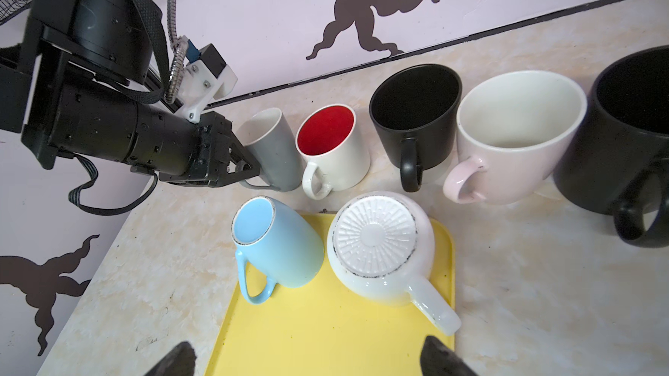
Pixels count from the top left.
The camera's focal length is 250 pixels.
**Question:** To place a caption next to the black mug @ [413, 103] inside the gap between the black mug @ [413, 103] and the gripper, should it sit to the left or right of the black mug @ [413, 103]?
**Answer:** left

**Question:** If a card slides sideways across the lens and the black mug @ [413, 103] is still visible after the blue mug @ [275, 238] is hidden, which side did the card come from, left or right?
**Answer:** left

